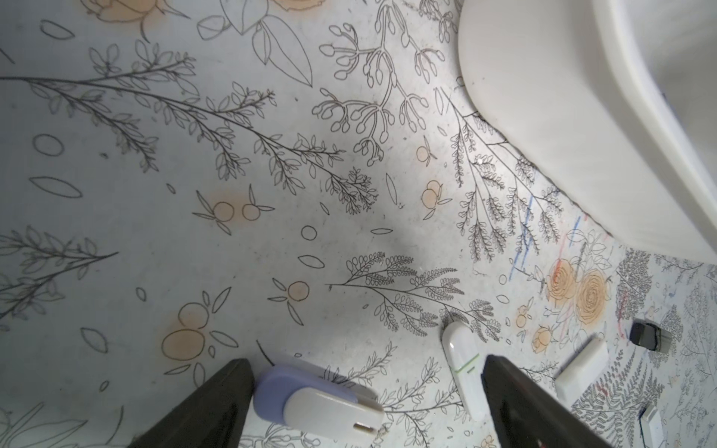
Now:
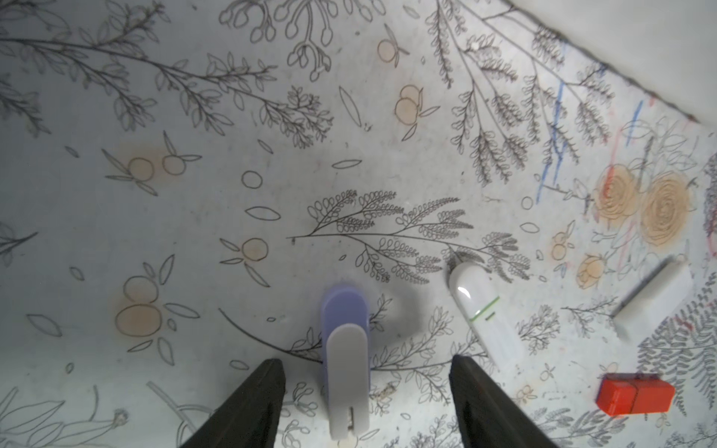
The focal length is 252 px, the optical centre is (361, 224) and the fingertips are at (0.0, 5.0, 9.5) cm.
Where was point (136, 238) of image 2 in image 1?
[202, 269]
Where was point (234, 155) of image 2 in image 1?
[299, 211]
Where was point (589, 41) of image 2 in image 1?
[550, 173]
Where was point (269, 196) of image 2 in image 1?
[319, 248]
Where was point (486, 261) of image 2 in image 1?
[470, 322]
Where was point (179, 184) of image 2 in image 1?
[251, 228]
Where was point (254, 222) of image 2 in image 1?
[303, 267]
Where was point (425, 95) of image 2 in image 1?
[443, 189]
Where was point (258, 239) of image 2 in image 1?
[303, 282]
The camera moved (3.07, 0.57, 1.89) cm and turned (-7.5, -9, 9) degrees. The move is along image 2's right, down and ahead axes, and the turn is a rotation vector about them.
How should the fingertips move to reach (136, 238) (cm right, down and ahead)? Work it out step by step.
Match in image 1: (202, 269)
Lens distortion: small
Without the rotation = (202, 269) rotated by (7.5, 9, -9) degrees = (260, 252)
Parallax in x = 260 - 136 = 124 px
Pixels from centre = 260 - 361 = -101 px
Depth = (focal length * move right - pixels from centre * move ahead) / parallax = (252 * 3.07 - (-101) * 1.89) / 124 = (773.64 - (-190.89)) / 124 = 964.53 / 124 = 7.8 cm
Right of the camera = (x - centre x) * depth / focal length = (136 - 361) * 7.8 / 252 = -7.0 cm
Down from the camera = (y - centre y) * depth / focal length = (238 - 224) * 7.8 / 252 = 0.4 cm
From the fingertips = (right, down, depth) - fingertips = (-7.0, 0.4, 7.8) - (0.0, 5.0, 9.5) = (-7.0, -4.6, -1.7) cm
Between the fingers? no
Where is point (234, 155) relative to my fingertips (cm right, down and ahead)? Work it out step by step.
Match in image 1: (299, 211)
Lens distortion: small
Without the rotation = (299, 211) rotated by (7.5, 9, -9) degrees = (335, 185)
Parallax in x = 335 - 234 = 101 px
Pixels from centre = 335 - 361 = -26 px
Depth = (focal length * move right - pixels from centre * move ahead) / parallax = (252 * 3.07 - (-26) * 1.89) / 101 = (773.64 - (-49.14)) / 101 = 822.78 / 101 = 8.1 cm
Right of the camera = (x - centre x) * depth / focal length = (234 - 361) * 8.1 / 252 = -4.1 cm
Down from the camera = (y - centre y) * depth / focal length = (155 - 224) * 8.1 / 252 = -2.2 cm
From the fingertips = (right, down, depth) - fingertips = (-4.1, -2.2, 8.1) - (0.0, 5.0, 9.5) = (-4.1, -7.2, -1.4) cm
Between the fingers? no
